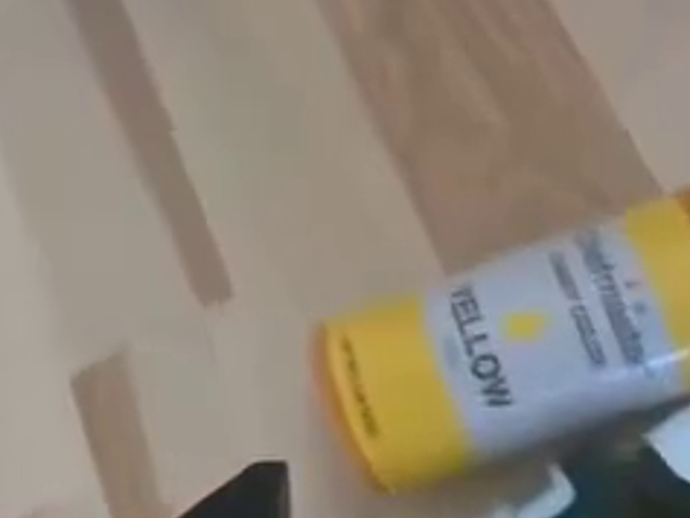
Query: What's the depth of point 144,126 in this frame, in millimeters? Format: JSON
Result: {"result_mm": 233}
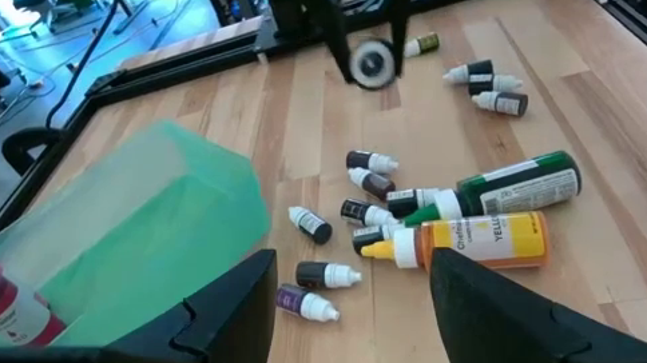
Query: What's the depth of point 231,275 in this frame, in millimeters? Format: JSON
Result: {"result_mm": 87}
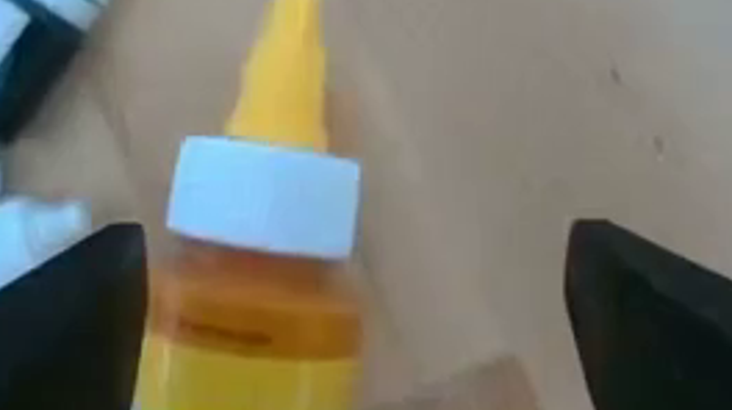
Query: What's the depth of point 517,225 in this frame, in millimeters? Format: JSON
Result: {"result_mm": 149}
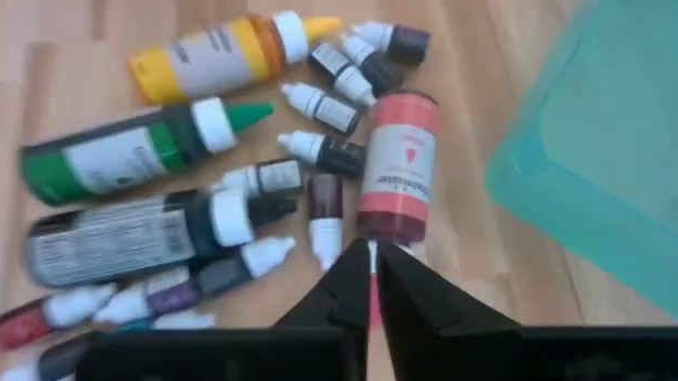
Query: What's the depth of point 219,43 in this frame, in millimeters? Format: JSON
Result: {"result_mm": 186}
